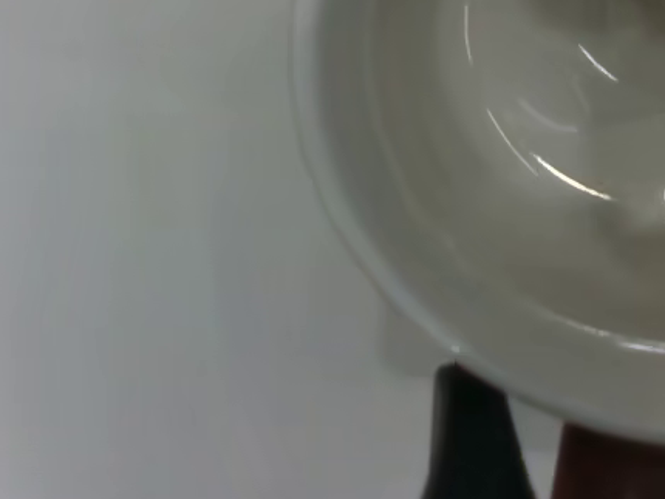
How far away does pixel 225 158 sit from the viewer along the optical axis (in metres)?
0.230

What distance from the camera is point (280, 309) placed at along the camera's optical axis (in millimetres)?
238

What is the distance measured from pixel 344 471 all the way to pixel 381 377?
0.029 metres

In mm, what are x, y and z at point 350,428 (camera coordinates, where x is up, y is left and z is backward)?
(-45, -4, -240)

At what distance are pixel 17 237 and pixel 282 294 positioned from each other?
7.8 cm

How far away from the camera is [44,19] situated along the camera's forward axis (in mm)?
236

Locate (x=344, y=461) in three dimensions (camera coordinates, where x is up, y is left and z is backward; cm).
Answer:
(-5.4, -0.3, -24.3)

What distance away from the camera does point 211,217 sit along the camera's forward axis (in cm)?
23.6

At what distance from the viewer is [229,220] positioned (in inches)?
9.22

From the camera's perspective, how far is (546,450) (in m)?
0.221

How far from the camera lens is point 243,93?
223mm

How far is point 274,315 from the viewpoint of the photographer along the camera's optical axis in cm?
23.9

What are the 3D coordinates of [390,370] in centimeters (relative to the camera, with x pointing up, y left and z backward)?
(-2.9, -1.4, -23.2)

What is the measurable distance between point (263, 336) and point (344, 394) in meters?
0.025

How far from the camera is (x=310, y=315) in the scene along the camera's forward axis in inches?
9.26
